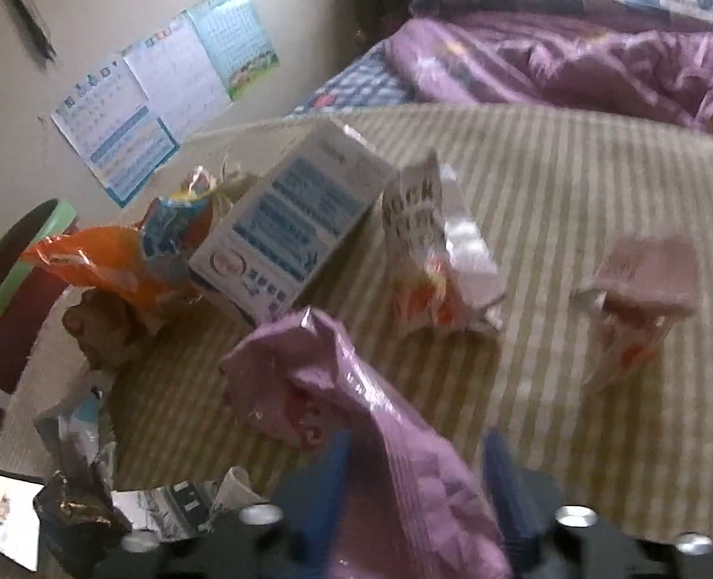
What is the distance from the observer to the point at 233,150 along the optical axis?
363mm

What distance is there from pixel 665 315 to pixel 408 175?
0.126m

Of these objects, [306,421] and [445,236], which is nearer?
[306,421]

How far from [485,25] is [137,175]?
149.2cm

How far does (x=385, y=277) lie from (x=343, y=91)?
117.2 centimetres

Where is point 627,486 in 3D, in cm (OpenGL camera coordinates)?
(9.1, -6.6, -10.5)

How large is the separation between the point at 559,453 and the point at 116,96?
187.8cm

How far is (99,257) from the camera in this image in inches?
7.75

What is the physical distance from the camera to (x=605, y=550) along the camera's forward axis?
54 mm

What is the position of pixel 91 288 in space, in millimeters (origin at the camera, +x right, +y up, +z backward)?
(-167, 6, -219)

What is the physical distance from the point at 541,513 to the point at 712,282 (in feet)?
0.495

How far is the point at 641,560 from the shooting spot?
5.1cm

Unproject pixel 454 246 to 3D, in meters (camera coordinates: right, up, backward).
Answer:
(0.038, 0.017, -0.158)

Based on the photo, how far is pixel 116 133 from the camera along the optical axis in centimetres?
142.4

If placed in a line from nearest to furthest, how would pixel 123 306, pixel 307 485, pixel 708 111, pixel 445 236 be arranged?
pixel 307 485, pixel 445 236, pixel 123 306, pixel 708 111

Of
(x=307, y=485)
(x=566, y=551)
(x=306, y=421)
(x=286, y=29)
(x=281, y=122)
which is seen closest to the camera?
(x=566, y=551)

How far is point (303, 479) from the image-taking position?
88 millimetres

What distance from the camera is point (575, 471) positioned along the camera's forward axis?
0.116 meters

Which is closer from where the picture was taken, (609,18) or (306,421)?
(306,421)

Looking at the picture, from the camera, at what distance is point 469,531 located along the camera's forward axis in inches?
3.54

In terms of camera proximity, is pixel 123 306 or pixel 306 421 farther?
pixel 123 306

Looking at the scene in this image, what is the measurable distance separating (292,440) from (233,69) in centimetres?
213.5

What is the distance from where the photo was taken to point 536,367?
146 mm
